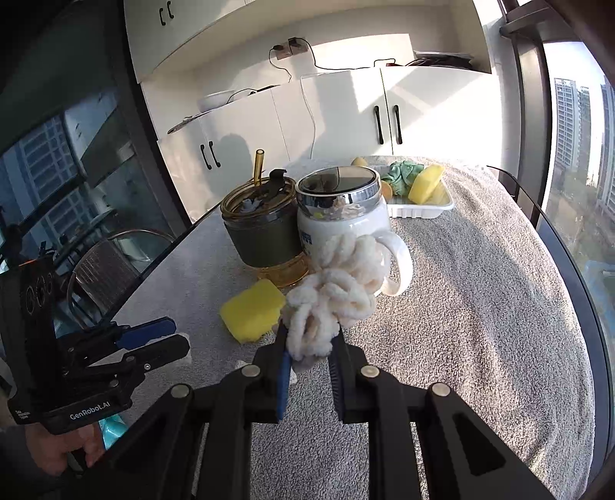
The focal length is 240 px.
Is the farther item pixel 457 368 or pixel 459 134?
pixel 459 134

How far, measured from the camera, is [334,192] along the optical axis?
17.4cm

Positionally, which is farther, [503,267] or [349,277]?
[503,267]

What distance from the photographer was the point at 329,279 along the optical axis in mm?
101

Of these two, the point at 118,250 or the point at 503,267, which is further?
the point at 118,250

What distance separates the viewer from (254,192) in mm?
254

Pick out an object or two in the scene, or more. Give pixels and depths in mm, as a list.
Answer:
- green cloth [401,176]: 366 mm
- white tray [419,210]: 313 mm

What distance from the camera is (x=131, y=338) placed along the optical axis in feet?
0.515

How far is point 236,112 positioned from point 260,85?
1.447ft

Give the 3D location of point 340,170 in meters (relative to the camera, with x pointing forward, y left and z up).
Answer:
(0.210, -0.031, 0.091)

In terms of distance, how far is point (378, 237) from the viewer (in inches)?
7.12

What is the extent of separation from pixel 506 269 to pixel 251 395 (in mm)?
303

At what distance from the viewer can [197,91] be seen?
3.492 feet

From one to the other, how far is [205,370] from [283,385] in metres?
0.179

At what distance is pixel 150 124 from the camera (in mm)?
894

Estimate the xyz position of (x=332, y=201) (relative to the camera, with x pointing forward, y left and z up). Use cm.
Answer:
(17.6, -1.8, 5.0)

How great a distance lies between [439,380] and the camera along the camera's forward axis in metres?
0.155

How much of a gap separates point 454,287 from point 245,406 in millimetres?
238
